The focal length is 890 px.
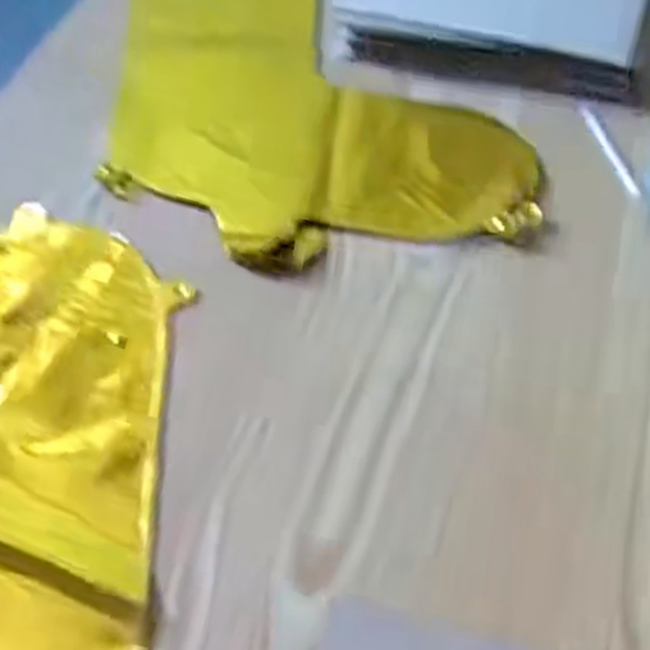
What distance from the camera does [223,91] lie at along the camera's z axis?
0.573 m

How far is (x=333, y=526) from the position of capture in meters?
0.387

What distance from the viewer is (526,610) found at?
363mm

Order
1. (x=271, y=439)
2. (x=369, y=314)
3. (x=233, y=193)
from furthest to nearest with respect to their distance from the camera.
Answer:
(x=233, y=193)
(x=369, y=314)
(x=271, y=439)

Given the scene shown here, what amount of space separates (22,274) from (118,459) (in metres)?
0.131

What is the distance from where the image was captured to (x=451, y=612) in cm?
36.4

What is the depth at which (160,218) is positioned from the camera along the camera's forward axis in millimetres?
503

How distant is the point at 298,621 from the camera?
361 mm

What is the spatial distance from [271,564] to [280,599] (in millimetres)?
15

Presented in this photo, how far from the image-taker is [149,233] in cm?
49.5

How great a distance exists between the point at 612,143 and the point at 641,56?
7.9 centimetres

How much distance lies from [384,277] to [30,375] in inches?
7.34

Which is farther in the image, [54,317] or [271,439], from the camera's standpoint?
[54,317]

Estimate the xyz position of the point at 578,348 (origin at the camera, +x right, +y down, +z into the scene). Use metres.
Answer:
(0.128, 0.012, 0.441)

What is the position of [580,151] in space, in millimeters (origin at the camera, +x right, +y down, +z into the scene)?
(155, -106, 533)

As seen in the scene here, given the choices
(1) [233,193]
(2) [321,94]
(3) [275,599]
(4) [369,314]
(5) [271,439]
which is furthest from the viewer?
(2) [321,94]

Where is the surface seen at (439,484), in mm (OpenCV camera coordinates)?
(52, 72, 401)

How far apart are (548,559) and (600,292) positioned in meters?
0.153

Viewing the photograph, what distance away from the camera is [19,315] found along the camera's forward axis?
462 millimetres

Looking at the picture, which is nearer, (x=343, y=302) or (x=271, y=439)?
(x=271, y=439)

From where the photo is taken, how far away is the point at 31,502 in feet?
1.295

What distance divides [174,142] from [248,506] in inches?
9.90

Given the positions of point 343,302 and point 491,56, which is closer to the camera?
point 343,302
